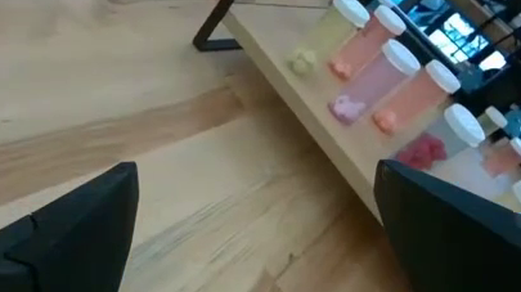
From the camera's perspective, should a hand pushing the pink bottle at (393, 66) sideways away from the gripper start on its left or right side?
A. right B. left
Answer: B.
If the white cap at (459, 117) were knocked straight sideways toward the closer of the photo's left and right edges, which edge would it head for, left or right?
A. left B. right
Answer: B.
Suppose a haze effect is added that grows stronger toward the top of the picture; which of the pink bottle at (393, 66) or the white cap at (459, 117) looks hazier?
A. the white cap B. the pink bottle
Answer: B.
